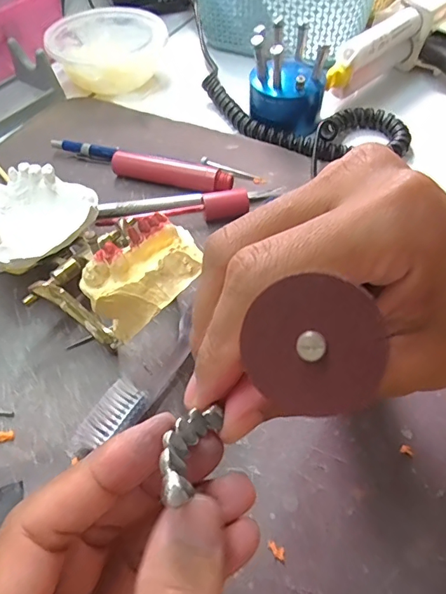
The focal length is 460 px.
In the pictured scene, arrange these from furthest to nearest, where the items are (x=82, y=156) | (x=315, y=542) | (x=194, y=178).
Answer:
(x=82, y=156), (x=194, y=178), (x=315, y=542)

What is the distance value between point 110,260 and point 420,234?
0.120 meters

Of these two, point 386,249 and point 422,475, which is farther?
point 422,475

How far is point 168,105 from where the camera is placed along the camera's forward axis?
41.5 centimetres

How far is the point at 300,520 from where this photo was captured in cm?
19.7

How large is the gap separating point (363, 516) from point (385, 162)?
0.484ft

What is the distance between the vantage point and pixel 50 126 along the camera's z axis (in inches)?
14.99

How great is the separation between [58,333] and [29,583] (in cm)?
16.0

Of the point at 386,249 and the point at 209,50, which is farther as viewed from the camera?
the point at 209,50

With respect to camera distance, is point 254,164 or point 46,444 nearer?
point 46,444

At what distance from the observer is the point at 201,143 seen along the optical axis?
36.7cm

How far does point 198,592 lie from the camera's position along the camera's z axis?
4.19 inches

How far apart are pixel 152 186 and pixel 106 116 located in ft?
0.362

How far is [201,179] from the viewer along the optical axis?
318mm

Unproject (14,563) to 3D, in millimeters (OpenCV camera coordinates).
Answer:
(-50, 64, 112)

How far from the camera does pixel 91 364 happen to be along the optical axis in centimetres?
24.5

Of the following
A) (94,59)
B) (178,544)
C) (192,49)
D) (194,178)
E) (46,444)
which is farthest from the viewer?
(192,49)

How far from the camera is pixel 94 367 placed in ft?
0.798

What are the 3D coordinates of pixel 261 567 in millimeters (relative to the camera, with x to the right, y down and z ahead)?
(15, 109, 187)

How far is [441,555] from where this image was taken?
0.616 ft

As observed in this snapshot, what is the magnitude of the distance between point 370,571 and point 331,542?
0.018 m

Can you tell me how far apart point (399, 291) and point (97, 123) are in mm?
337

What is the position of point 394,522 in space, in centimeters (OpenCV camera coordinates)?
(7.2, 9.5, 19.6)
